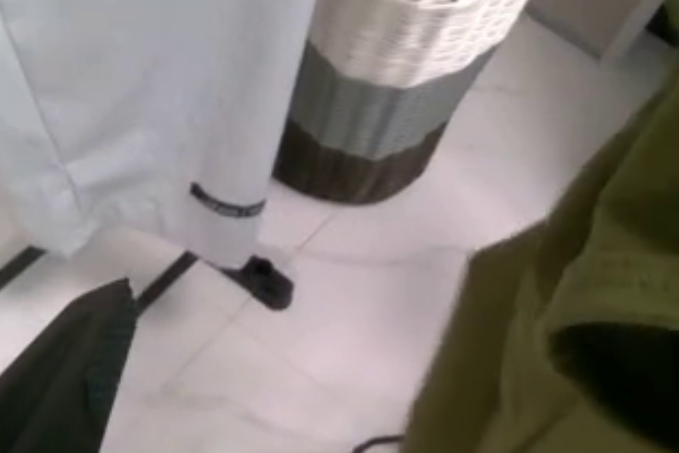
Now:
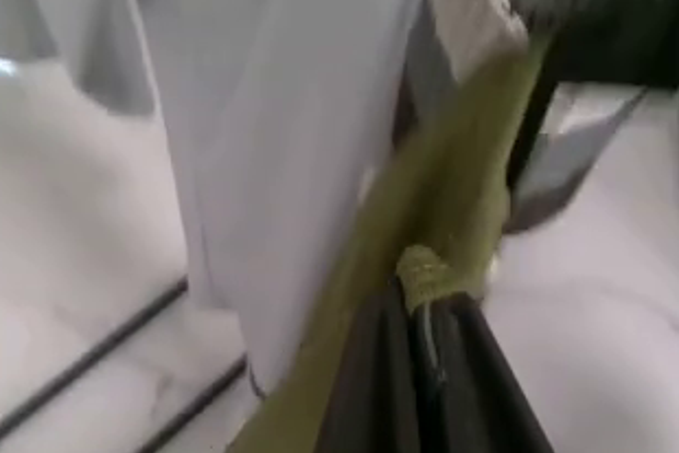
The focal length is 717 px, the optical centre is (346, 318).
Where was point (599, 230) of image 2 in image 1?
[454, 197]
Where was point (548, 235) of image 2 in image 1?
[406, 203]
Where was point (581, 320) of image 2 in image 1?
[444, 287]
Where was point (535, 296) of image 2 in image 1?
[397, 265]
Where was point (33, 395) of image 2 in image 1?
out of view
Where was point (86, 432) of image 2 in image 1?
out of view
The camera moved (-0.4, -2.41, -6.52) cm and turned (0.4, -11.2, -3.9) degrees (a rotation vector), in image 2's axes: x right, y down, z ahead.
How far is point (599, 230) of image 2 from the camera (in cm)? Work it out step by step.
Match in image 1: (454, 197)
Lens distortion: small
Without the rotation = (454, 197) rotated by (-0.4, 11.2, 3.9) degrees = (612, 209)
Parallax in y = 209 - 230 = -21 px
Pixels from centre = 209 - 318 = -109 px
Depth = (focal length × move down - pixels from centre × move ahead) / parallax = (717 × (-2.41) - (-109) × (-6.52)) / (-21) = (-1727.97 - 710.68) / (-21) = -2438.65 / (-21) = 116.1 cm
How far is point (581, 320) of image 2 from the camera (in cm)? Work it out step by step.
Match in image 1: (444, 287)
Lens distortion: small
Without the rotation = (444, 287) rotated by (-0.4, 11.2, 3.9) degrees = (594, 303)
Parallax in y = 303 - 320 = -17 px
Pixels from centre = 303 - 318 = -15 px
Depth = (focal length × move down - pixels from centre × move ahead) / parallax = (717 × (-2.41) - (-15) × (-6.52)) / (-17) = (-1727.97 - 97.8) / (-17) = -1825.77 / (-17) = 107.4 cm
